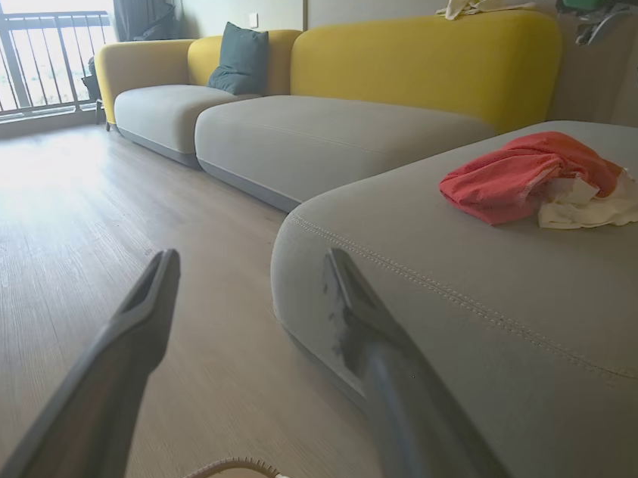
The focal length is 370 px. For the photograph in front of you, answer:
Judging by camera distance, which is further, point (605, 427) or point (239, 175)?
point (239, 175)

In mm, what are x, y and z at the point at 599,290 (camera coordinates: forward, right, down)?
(431, 294, 54)

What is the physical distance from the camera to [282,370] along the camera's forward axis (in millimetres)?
768

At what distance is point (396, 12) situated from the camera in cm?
154.9

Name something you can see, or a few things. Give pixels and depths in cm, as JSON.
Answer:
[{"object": "cream cloth", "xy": [601, 203], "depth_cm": 53.8}]

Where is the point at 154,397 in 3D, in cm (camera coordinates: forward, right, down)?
(66.9, -30.6, 29.7)

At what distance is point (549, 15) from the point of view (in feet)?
3.912

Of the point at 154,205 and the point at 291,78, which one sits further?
the point at 291,78

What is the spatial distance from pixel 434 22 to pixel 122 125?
1.911 meters

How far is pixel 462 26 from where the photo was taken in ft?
3.910

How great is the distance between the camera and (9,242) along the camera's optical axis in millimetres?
1118

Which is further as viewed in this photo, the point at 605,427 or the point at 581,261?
the point at 581,261

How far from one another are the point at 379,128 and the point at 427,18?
51.4cm

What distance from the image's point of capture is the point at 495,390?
42.7 centimetres

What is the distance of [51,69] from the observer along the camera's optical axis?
2.588 metres

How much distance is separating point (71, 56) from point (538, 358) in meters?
3.549

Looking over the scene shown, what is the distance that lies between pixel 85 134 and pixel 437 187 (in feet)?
8.939

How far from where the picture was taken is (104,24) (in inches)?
107.55
